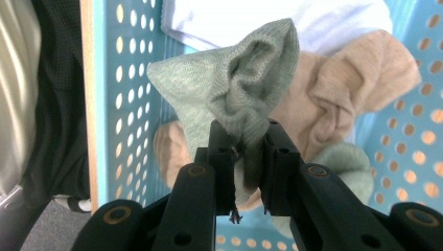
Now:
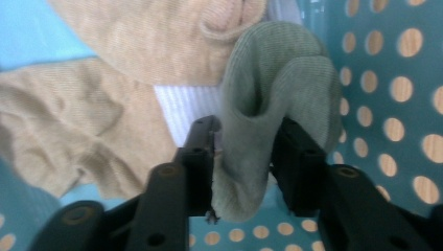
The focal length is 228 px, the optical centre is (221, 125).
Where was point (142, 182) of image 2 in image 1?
hidden
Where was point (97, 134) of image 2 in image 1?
hidden
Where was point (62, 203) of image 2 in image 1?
hidden
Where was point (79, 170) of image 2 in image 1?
hidden
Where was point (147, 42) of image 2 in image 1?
hidden
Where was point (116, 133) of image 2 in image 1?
hidden
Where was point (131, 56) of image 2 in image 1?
hidden
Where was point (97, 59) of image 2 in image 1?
hidden
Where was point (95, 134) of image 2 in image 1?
hidden
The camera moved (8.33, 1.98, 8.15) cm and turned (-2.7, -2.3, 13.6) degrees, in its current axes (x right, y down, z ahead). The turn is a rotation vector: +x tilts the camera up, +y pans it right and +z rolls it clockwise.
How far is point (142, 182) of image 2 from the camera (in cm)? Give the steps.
In image 1: hidden, so can't triangulate
Depth by eye ≈ 13.9 cm
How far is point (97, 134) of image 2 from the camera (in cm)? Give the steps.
In image 1: hidden, so can't triangulate
Depth by eye ≈ 12.5 cm
